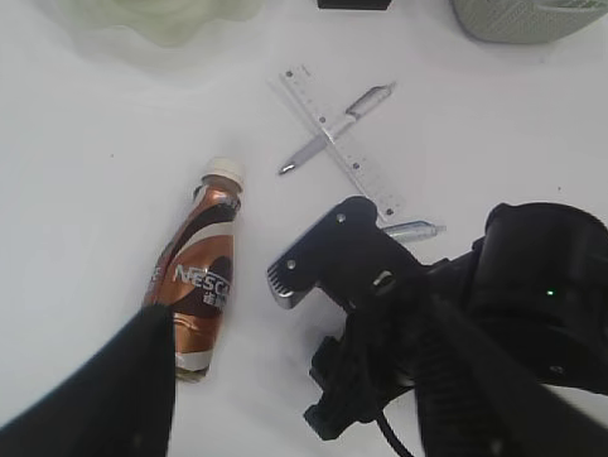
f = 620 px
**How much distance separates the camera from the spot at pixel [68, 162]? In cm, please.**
48.9 centimetres

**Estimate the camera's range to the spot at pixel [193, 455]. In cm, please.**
45.4 centimetres

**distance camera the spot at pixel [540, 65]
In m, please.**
0.633 metres

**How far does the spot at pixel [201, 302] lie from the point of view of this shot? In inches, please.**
16.8 inches

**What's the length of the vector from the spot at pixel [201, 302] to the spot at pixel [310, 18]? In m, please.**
0.305 metres

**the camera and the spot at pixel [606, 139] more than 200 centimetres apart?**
no

